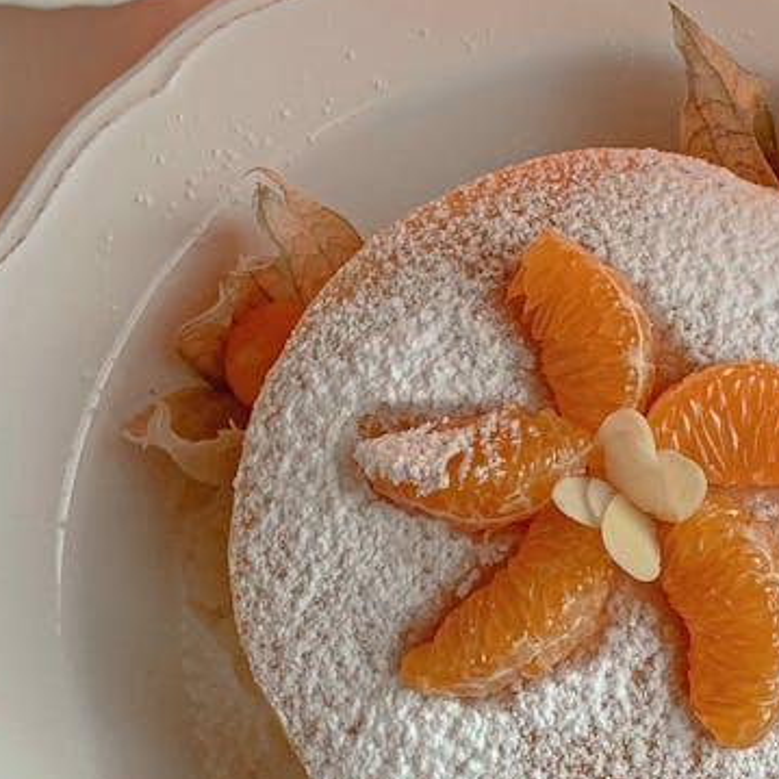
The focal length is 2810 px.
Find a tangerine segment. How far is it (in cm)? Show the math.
Pixel: (736, 619)
Edge pixels: (714, 497), (754, 743)
Size in pixels = √((754 - 714)² + (743 - 497)²) = 249 px
Actual size ≈ 3.7 cm
Distance = focal length × actual size / size in pixels = 2810 × 3.7 / 249 = 41.8 cm
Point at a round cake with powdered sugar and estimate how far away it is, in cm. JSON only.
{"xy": [615, 704], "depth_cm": 43.3}
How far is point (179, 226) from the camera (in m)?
0.494
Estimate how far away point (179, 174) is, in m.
0.496
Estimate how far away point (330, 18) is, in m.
0.502
